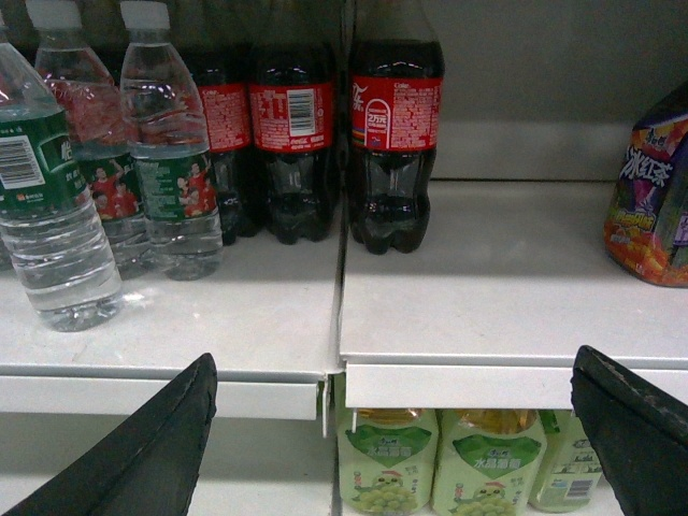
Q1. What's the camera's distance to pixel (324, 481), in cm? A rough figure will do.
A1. About 49 cm.

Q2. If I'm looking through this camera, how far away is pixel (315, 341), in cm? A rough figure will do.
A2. About 32 cm.

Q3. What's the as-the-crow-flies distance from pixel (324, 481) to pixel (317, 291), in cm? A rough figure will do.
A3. About 25 cm.

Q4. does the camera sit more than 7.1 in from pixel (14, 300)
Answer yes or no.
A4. Yes.

